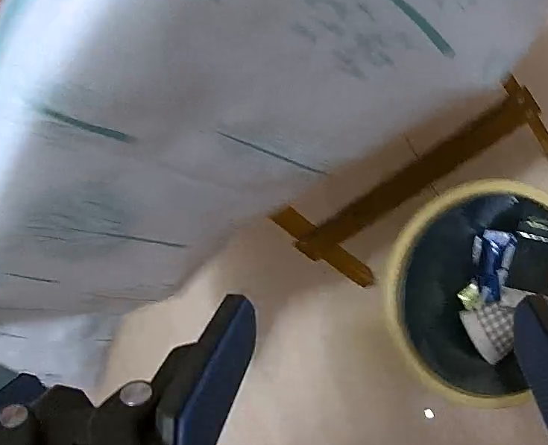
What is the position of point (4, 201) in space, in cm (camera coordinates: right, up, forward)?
(-15.7, 0.8, 22.9)

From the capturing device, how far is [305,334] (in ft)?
2.885

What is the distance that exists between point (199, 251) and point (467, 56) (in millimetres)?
230

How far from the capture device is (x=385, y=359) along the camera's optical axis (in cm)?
75.5

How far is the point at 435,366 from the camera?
1.550 ft

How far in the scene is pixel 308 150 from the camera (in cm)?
26.4

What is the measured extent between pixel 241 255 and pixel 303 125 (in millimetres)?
810

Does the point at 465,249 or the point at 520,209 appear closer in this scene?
the point at 520,209

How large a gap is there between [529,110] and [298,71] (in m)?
0.447

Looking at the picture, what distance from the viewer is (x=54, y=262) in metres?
0.295

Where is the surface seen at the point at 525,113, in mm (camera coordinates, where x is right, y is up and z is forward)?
(319, 139, 511)

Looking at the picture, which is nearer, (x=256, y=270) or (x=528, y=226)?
(x=528, y=226)

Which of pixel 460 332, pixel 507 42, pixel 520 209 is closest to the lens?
pixel 507 42

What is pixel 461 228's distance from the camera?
1.739ft

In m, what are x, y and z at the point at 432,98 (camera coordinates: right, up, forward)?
(0.088, 0.070, 0.238)

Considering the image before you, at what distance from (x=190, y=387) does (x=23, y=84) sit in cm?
18.4

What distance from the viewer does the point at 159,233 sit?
301mm

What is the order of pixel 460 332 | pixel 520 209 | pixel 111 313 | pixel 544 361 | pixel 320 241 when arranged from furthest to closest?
pixel 320 241 > pixel 460 332 > pixel 520 209 > pixel 111 313 > pixel 544 361

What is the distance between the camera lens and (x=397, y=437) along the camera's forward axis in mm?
715

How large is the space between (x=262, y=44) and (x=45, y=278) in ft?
0.790

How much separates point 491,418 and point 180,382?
686 mm

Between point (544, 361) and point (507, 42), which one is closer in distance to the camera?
point (544, 361)

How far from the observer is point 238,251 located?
1.043m
